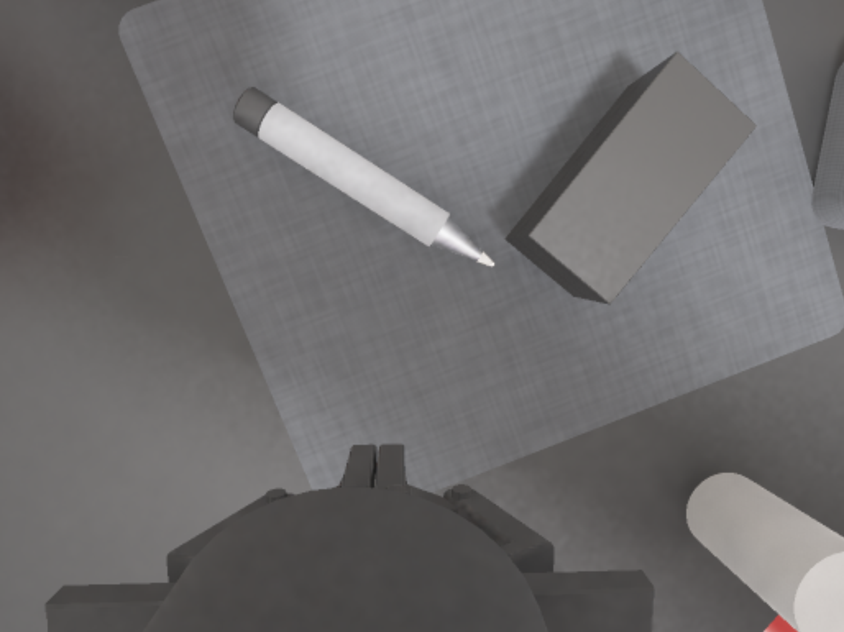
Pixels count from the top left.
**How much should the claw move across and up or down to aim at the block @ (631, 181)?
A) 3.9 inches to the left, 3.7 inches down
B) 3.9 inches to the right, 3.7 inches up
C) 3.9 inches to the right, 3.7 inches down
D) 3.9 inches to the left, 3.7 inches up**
B

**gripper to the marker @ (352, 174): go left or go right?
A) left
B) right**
A

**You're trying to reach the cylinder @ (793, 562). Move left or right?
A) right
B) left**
A

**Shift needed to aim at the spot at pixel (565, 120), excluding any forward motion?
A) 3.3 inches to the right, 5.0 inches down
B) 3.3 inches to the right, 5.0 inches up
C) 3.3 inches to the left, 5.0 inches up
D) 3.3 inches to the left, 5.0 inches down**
B

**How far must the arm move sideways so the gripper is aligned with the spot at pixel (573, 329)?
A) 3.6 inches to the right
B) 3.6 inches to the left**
A

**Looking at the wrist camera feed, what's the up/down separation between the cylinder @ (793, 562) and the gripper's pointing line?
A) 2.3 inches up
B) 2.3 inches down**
B

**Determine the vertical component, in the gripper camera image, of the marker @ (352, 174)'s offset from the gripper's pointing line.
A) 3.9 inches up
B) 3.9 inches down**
A

